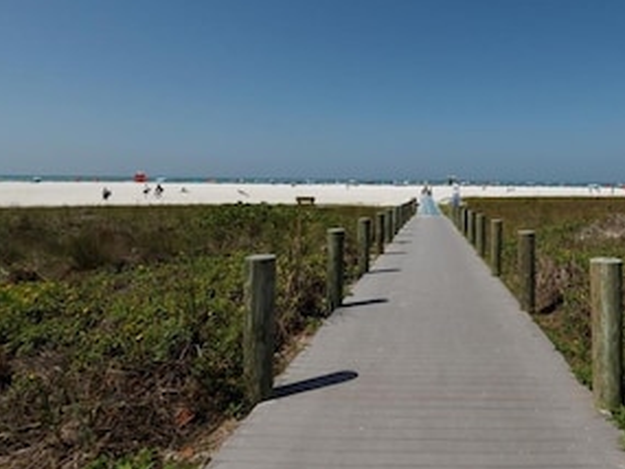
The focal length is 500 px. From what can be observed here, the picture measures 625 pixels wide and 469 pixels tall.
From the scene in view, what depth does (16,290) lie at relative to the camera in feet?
30.9

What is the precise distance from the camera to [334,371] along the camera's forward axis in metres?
5.92

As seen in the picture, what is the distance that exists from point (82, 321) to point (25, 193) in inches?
2004

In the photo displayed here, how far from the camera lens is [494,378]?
17.6ft

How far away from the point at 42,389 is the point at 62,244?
11200 mm

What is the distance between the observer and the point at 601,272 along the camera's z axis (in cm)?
434

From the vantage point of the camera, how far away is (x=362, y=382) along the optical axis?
556 centimetres

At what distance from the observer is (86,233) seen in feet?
58.3

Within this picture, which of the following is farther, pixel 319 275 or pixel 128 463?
pixel 319 275

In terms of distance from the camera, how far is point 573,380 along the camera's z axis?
5054 mm

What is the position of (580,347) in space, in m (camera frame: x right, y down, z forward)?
(3.33, 1.38, 5.83)

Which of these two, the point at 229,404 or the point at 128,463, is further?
the point at 229,404

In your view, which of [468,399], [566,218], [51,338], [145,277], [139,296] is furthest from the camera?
[566,218]

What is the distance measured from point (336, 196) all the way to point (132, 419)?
4884cm

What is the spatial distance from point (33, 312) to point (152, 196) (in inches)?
1734

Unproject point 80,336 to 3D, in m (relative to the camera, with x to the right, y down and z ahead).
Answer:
(-2.51, 1.08, 6.99)

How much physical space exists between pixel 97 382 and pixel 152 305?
2.15 metres

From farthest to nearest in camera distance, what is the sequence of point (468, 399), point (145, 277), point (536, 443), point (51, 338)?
point (145, 277), point (51, 338), point (468, 399), point (536, 443)

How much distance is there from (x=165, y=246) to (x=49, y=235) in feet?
15.1

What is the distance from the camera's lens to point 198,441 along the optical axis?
4.71m

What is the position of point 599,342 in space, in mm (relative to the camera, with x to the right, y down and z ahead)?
(2725, 1017, 4405)

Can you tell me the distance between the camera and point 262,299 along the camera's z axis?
532 cm

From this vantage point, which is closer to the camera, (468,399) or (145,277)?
(468,399)
